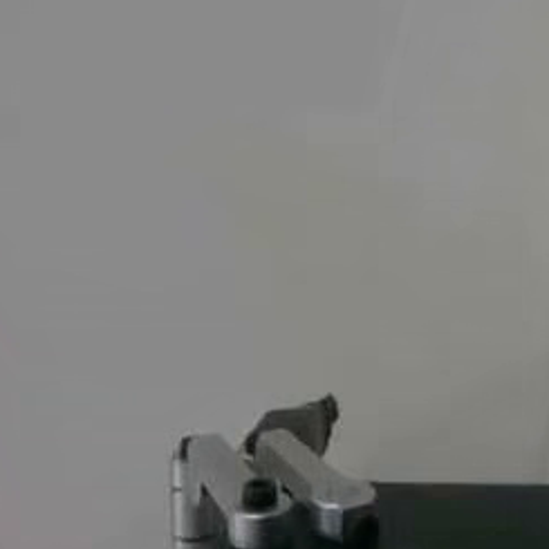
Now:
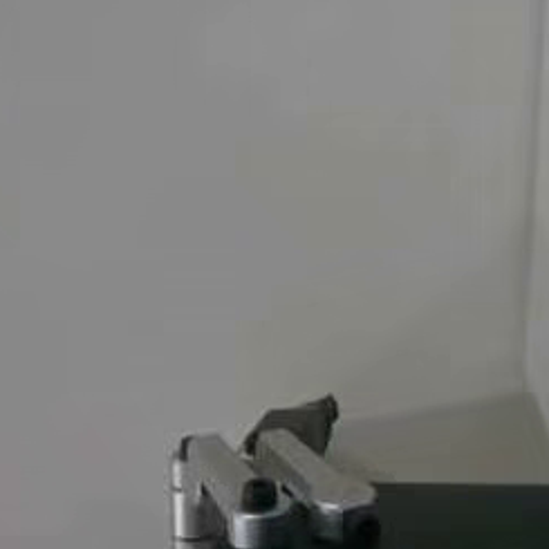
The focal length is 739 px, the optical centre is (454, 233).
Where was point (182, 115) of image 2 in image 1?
[302, 189]
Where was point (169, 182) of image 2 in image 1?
[276, 243]
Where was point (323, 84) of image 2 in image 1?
[426, 187]
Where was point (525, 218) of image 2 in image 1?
out of view
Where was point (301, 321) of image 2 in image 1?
[359, 386]
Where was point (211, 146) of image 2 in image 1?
[320, 220]
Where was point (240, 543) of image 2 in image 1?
on the gripper
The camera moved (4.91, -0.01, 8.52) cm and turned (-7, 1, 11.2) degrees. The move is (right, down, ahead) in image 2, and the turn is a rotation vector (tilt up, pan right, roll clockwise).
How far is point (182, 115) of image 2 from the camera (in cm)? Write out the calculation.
Match in image 1: (302, 189)
Lens distortion: small
With the camera's turn undone = (302, 189) rotated by (7, -1, -11.2) degrees = (272, 130)
Parallax in x = 272 − 182 = 90 px
Pixels from centre = 272 − 454 = -182 px
Depth = (focal length × move right − pixels from centre × move ahead) ÷ parallax = (739 × 4.91 − (-182) × 8.52) ÷ 90 = (3628.49 − (-1550.64)) ÷ 90 = 5179.13 ÷ 90 = 57.5 cm
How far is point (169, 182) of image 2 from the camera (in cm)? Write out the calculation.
Match in image 1: (276, 243)
Lens distortion: small
With the camera's turn undone = (276, 243) rotated by (7, -1, -11.2) degrees = (258, 189)
Parallax in x = 258 − 169 = 89 px
Pixels from centre = 258 − 454 = -196 px
Depth = (focal length × move right − pixels from centre × move ahead) ÷ parallax = (739 × 4.91 − (-196) × 8.52) ÷ 89 = (3628.49 − (-1669.92)) ÷ 89 = 5298.41 ÷ 89 = 59.5 cm
